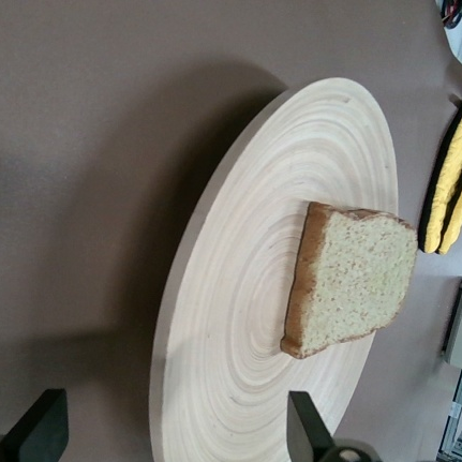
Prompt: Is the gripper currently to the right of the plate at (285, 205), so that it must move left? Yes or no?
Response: no

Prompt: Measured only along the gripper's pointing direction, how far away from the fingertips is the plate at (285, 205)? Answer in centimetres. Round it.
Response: 12 cm

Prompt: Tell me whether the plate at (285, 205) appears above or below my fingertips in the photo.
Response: above

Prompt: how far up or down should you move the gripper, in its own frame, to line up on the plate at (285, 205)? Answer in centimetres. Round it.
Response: 9 cm up

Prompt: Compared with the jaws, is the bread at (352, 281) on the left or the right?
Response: right

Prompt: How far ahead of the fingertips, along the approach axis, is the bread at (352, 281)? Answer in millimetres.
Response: 171 mm

